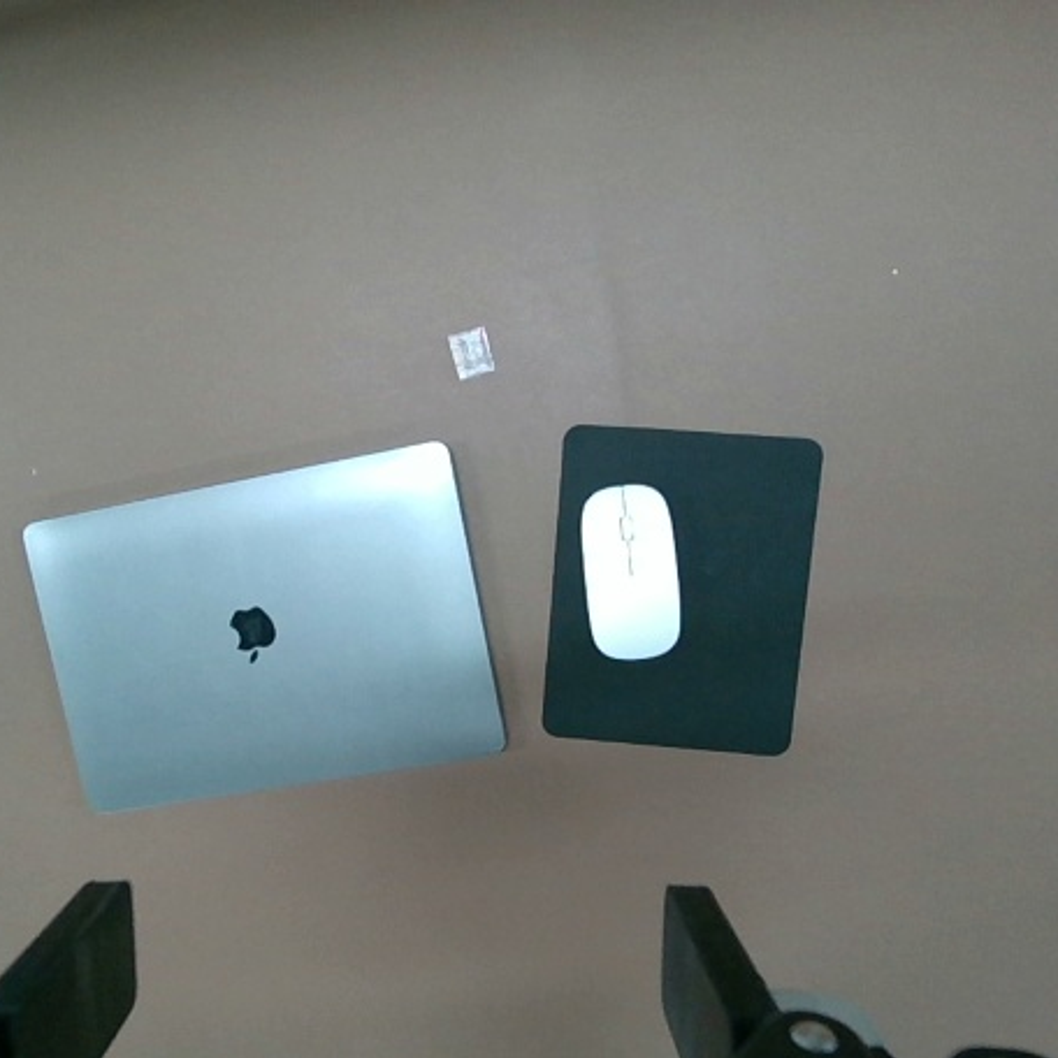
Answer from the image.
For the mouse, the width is 0.058 metres.
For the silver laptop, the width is 0.207 metres.
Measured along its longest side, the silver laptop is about 0.301 metres.
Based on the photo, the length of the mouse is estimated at 0.115 metres.
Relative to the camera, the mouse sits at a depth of 0.581 metres.
